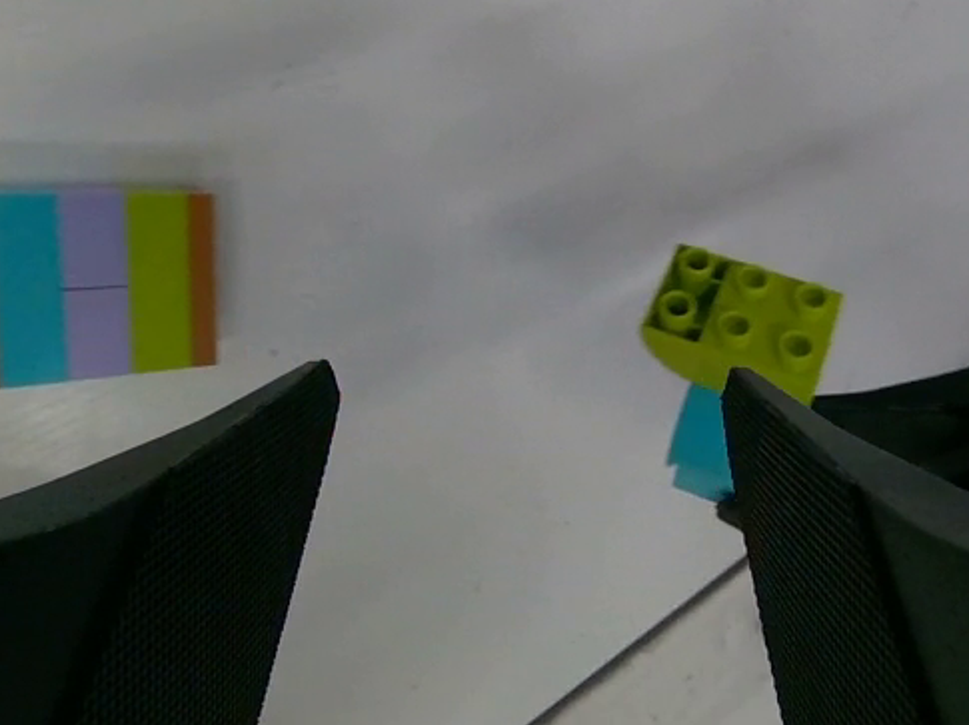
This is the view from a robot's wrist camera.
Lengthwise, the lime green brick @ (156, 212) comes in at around 64 millimetres.
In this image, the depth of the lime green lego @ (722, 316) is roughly 206 millimetres.
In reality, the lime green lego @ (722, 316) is 47 millimetres wide.
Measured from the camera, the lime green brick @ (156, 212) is 270 millimetres away.
